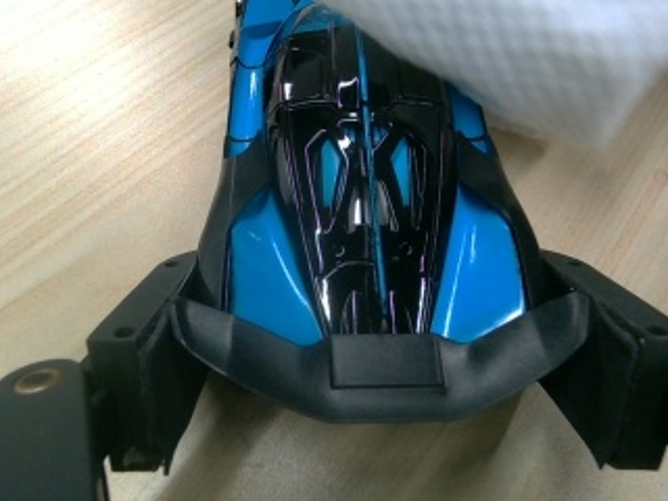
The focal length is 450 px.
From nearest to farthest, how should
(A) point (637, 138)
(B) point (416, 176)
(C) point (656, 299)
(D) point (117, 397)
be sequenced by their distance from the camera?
(D) point (117, 397), (B) point (416, 176), (C) point (656, 299), (A) point (637, 138)

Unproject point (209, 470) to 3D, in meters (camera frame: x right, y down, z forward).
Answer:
(-0.025, 0.045, 0.091)

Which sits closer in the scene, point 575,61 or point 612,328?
point 612,328

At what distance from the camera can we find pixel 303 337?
71 mm

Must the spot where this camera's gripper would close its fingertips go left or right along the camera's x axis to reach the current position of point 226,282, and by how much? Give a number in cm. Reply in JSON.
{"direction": "left", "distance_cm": 2.5}

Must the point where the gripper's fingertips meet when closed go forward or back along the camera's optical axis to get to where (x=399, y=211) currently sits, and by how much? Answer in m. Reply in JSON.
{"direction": "back", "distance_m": 0.034}

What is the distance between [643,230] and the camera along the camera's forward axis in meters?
0.123

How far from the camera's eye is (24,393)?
54mm

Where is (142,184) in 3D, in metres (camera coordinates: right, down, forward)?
(-0.054, -0.019, 0.126)

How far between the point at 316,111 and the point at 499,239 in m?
0.041

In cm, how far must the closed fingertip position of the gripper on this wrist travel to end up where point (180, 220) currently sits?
5.2

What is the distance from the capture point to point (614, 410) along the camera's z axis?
0.221ft

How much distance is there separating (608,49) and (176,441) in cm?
10.6

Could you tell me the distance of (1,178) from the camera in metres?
0.126

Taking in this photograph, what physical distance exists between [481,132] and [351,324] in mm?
49

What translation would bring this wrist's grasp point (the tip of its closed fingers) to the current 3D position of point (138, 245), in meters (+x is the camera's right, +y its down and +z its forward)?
(-0.058, -0.008, 0.003)

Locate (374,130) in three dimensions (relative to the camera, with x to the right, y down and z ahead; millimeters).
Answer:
(7, -22, 83)

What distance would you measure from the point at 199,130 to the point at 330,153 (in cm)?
7.0

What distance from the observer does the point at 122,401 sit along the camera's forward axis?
0.203 ft

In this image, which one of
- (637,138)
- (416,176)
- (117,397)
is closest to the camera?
(117,397)

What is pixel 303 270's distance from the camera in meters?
0.075

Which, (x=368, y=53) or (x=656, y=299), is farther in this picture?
(x=656, y=299)

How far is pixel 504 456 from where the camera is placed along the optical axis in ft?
0.309

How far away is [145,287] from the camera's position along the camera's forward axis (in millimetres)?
74

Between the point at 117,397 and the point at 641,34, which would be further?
the point at 641,34

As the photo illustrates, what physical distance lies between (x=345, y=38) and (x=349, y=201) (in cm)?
3.7

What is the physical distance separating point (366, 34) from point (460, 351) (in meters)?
0.065
